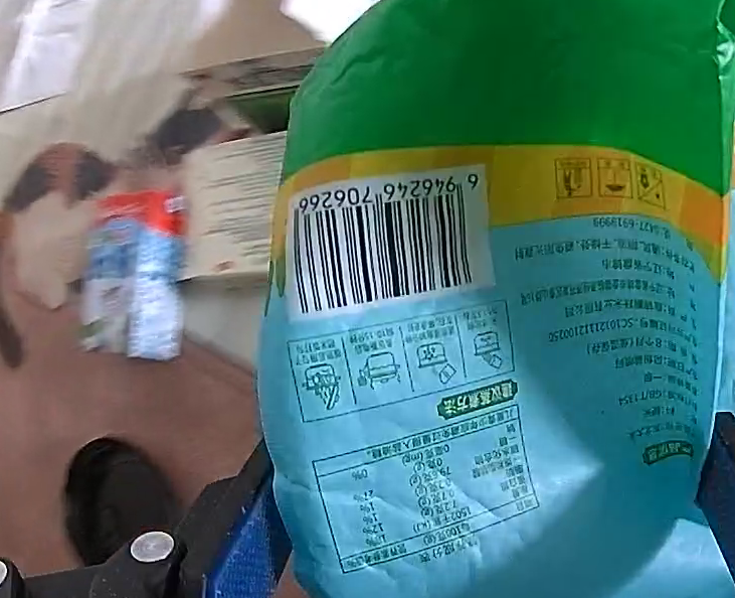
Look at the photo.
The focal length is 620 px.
How far back from the spot at (399,309) is the spot at (95,91) along the optical axis? A rough figure will do. Use a full sentence.
=> Seen from the camera, the spot at (95,91) lies further off than the spot at (399,309) by about 32 centimeters.
Depth reading at the spot at (218,189)? A rough figure will do. Use a full sentence.
=> The estimated depth of the spot at (218,189) from the camera is 33 centimeters.
Taking 20 centimeters as the threshold, is the green-blue bag at (520,300) beyond it from the camera?
=> no
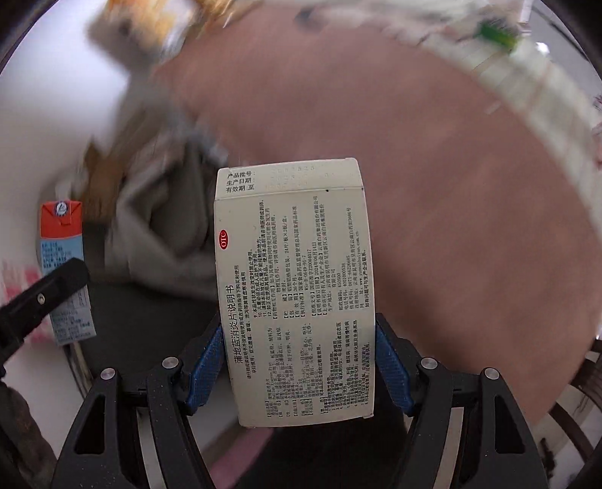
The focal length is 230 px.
Depth reading at the spot at (135,111)? A rough figure will do. Use a full sentence.
=> The estimated depth of the spot at (135,111) from the camera is 56 centimeters.
Taking 100 centimeters as the threshold, is the dark bin at (142,308) beyond it from the camera?
=> no
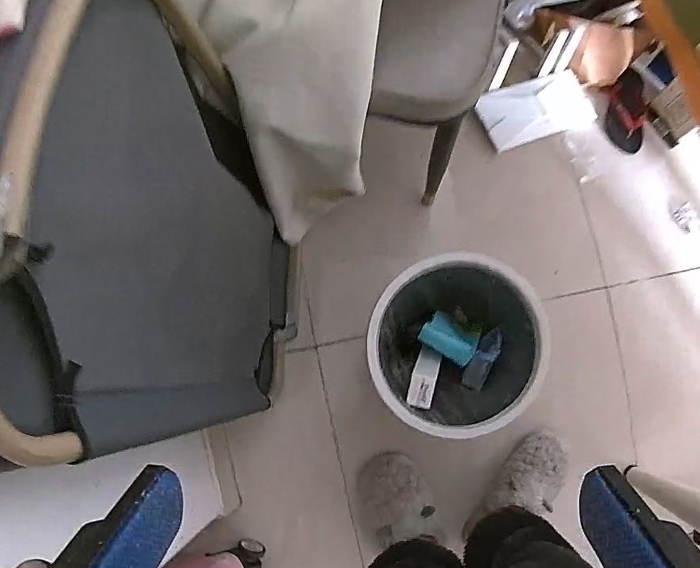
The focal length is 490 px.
Depth reading at the white round trash bin at (383,376)? A rough figure will do. Use a full sentence.
=> The estimated depth of the white round trash bin at (383,376) from the camera is 63 centimeters.
Taking 64 centimeters as the threshold, is the grey folding cot at (119,233) beyond it from the camera?
=> no
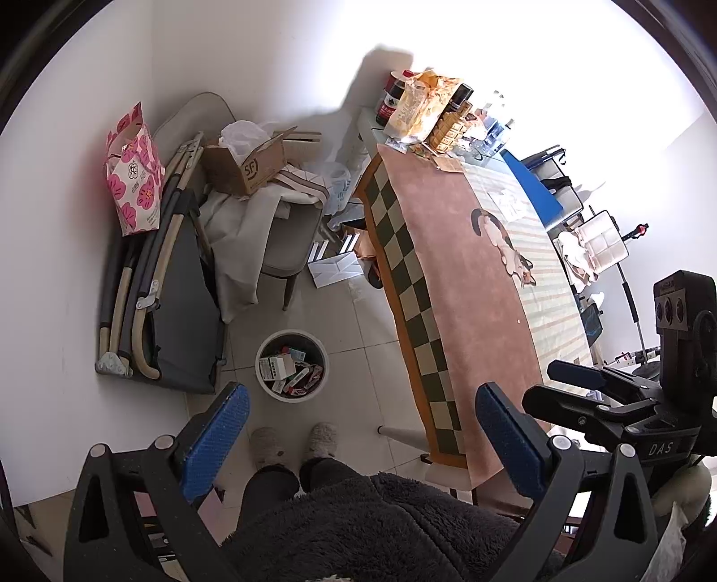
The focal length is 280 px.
Depth reading at the white trash bin at (291,366)? A rough figure will do. Use a full sentence.
=> The estimated depth of the white trash bin at (291,366) from the camera is 87 centimeters.
Taking 200 centimeters as the threshold, is the tiled floor at (359,340) beyond it from the camera?
=> no
